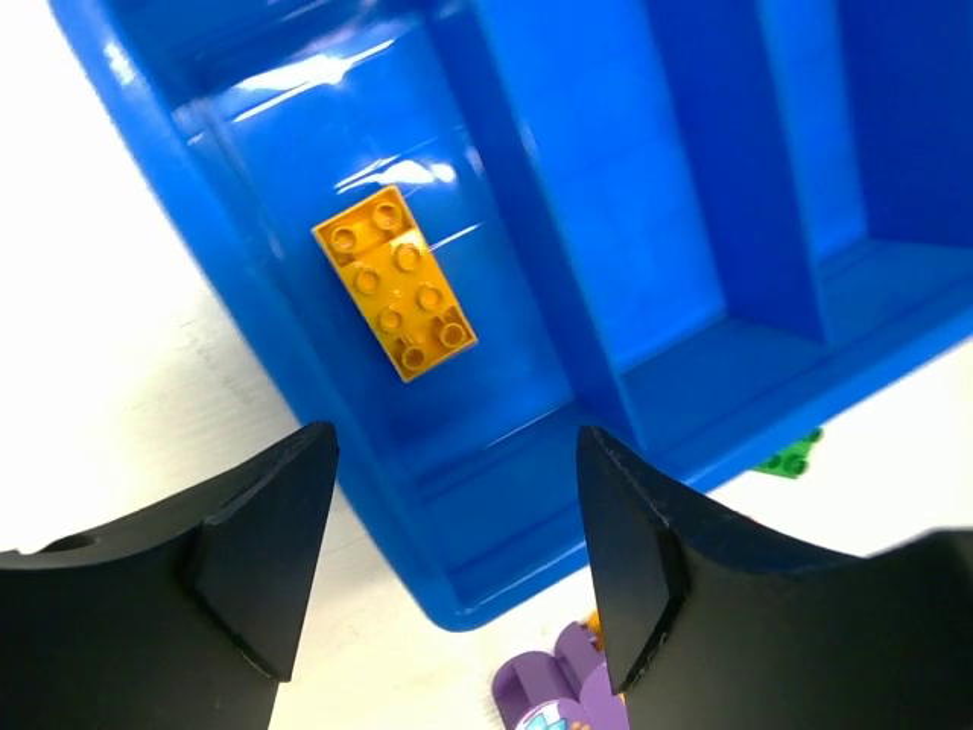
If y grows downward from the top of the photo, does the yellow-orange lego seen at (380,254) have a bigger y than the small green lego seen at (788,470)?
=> no
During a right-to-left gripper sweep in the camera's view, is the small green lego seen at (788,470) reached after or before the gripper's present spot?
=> before
